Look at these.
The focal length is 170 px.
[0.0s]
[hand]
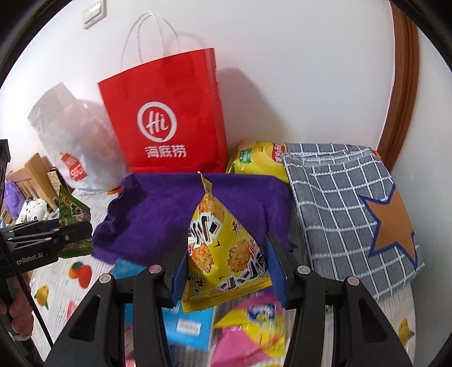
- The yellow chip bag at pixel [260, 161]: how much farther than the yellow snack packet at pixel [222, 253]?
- Taking the yellow snack packet at pixel [222, 253] as the reference, the yellow chip bag at pixel [260, 161] is farther away by 264 mm.
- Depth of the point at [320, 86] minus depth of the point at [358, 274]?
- With the point at [358, 274] set to zero depth, the point at [320, 86] sits at 122 mm.
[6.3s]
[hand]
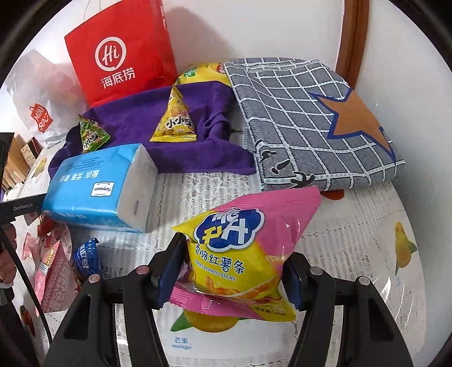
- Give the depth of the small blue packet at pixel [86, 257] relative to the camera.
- In this image, the depth of the small blue packet at pixel [86, 257] is roughly 126 mm.
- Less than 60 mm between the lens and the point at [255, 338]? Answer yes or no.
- No.
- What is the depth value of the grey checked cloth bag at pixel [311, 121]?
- The camera sees the grey checked cloth bag at pixel [311, 121] at a depth of 227 mm.
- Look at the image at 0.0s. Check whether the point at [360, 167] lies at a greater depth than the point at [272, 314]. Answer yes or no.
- Yes.
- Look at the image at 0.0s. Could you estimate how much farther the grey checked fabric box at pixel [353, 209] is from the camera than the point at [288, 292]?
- The depth gap between the point at [288, 292] and the farther grey checked fabric box at pixel [353, 209] is 199 mm.
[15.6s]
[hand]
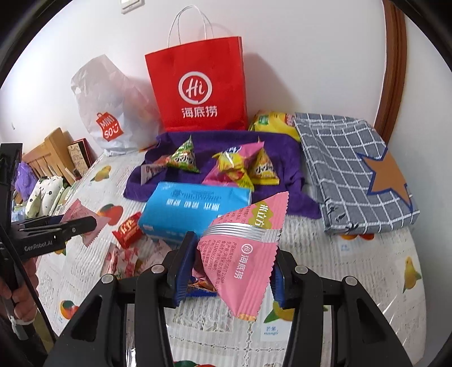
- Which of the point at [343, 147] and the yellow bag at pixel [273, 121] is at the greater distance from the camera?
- Of the pair the point at [343, 147] and the yellow bag at pixel [273, 121], the one farther out is the yellow bag at pixel [273, 121].
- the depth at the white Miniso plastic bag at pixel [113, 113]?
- From the look of it, the white Miniso plastic bag at pixel [113, 113] is 350 mm from the camera.
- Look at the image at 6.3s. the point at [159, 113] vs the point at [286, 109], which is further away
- Of the point at [159, 113] and the point at [286, 109], the more remote from the camera is the point at [159, 113].
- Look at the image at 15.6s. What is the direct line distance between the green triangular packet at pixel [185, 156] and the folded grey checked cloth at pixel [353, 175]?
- The folded grey checked cloth at pixel [353, 175] lies at a distance from the green triangular packet at pixel [185, 156] of about 352 mm.
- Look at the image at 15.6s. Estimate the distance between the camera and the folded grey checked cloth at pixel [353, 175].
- The camera sees the folded grey checked cloth at pixel [353, 175] at a depth of 295 mm.
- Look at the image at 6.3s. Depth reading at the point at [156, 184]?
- From the look of it, the point at [156, 184] is 201 mm from the camera.
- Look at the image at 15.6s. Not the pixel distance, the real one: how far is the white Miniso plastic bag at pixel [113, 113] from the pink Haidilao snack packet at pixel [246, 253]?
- The vector from the white Miniso plastic bag at pixel [113, 113] to the pink Haidilao snack packet at pixel [246, 253] has a length of 478 mm.
